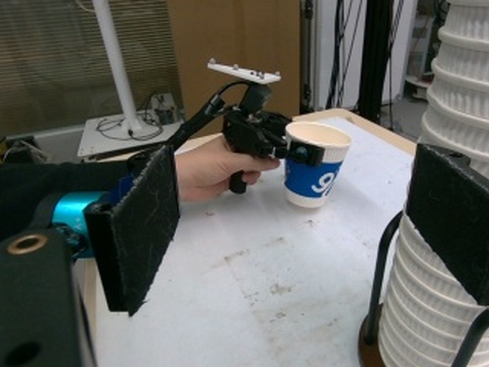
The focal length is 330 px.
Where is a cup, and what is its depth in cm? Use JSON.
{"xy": [314, 167], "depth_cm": 38.8}
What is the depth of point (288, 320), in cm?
30.9
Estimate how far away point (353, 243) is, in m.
0.39
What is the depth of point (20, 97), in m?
2.17
